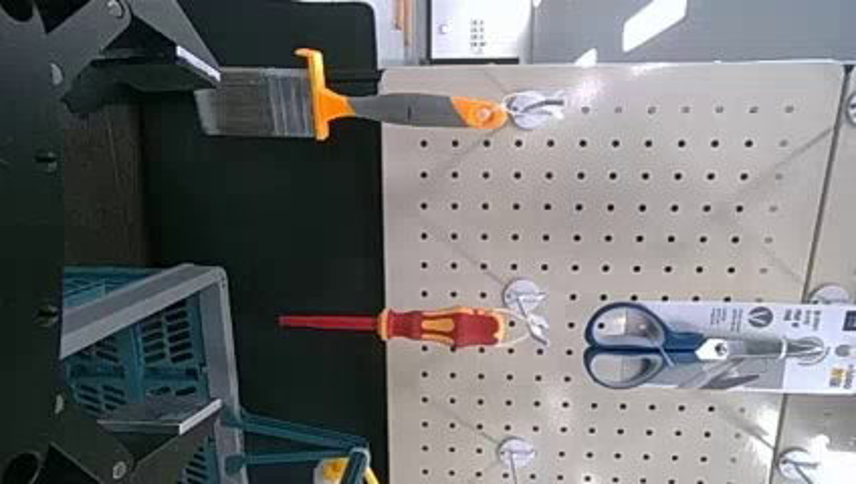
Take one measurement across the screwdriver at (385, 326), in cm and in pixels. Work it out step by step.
Physical size ≈ 16.6 cm
Edges: (303, 326), (505, 326)
Size in the image = 505 - 303 = 202 px
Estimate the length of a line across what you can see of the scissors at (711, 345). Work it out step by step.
Physical size ≈ 16.9 cm
Edges: (590, 345), (820, 345)
Size in the image = 820 - 590 = 230 px
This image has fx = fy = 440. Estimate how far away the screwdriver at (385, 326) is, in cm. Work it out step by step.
Distance = focal length · physical size / size in the image = 440 · 16.6 / 202 = 36.2 cm
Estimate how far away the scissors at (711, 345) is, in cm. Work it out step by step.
Distance = focal length · physical size / size in the image = 440 · 16.9 / 230 = 32.3 cm
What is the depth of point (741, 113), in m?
0.380
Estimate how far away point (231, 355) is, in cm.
35.6
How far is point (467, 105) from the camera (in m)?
0.317
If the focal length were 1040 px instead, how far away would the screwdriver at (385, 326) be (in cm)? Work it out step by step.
Distance = focal length · physical size / size in the image = 1040 · 16.6 / 202 = 85.5 cm
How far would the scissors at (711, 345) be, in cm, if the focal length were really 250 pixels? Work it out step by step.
Distance = focal length · physical size / size in the image = 250 · 16.9 / 230 = 18.4 cm
